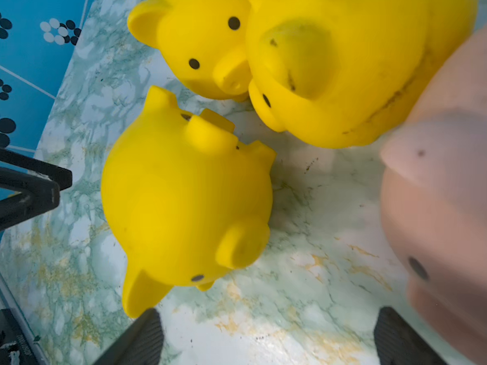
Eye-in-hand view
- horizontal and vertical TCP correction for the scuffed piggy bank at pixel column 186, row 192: 3.8 centimetres to the left; 1.5 centimetres up
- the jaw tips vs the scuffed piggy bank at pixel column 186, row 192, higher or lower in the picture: lower
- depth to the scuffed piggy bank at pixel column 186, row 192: 13.8 centimetres
